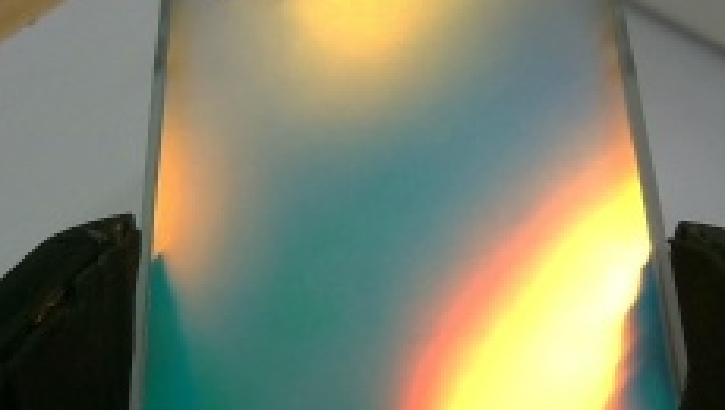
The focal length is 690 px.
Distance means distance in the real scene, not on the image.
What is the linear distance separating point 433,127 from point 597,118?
0.022m

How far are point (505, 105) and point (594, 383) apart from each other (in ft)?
0.125

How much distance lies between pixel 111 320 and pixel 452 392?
0.140 ft

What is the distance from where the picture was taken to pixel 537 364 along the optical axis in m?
0.085

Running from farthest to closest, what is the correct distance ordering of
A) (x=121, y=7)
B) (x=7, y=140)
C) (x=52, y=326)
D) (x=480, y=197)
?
(x=121, y=7), (x=7, y=140), (x=480, y=197), (x=52, y=326)

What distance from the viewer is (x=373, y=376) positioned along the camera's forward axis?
0.279ft

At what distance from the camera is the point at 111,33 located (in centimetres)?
28.4

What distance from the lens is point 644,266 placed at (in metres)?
0.086

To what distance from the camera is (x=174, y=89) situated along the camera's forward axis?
0.096 metres

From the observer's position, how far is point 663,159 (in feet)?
0.753

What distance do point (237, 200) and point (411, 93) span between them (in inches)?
1.09

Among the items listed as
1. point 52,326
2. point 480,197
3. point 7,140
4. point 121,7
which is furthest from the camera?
point 121,7

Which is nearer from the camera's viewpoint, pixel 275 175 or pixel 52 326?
pixel 52 326

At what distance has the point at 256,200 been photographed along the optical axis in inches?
3.57

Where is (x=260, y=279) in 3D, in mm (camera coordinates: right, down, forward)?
(-13, 10, 89)

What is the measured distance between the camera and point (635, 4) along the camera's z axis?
0.265 meters

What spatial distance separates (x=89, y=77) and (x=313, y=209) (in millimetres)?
213

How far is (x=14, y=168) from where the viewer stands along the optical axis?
247 millimetres

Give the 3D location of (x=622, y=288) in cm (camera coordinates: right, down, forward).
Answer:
(3.2, 1.0, 8.6)

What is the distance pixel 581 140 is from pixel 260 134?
4.3 centimetres

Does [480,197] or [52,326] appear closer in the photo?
[52,326]

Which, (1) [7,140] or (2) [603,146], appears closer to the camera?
(2) [603,146]

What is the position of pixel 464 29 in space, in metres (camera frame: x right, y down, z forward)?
(0.014, -0.025, 0.099)
